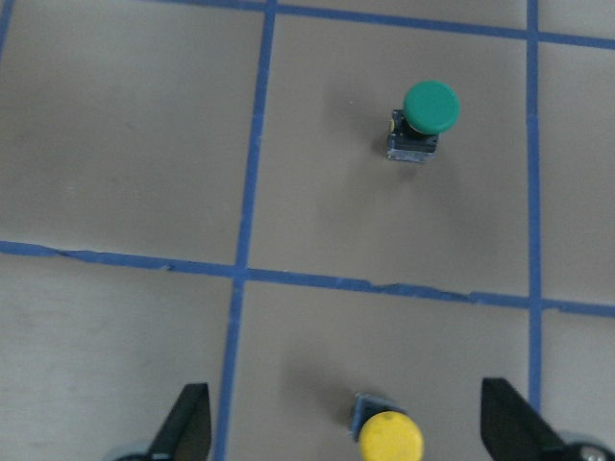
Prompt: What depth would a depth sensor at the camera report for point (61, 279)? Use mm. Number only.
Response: 395

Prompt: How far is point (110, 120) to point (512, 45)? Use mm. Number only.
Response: 370

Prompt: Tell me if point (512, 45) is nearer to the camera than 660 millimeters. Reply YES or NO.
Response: YES

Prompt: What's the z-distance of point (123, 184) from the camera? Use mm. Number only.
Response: 402

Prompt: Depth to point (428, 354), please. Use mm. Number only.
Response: 378

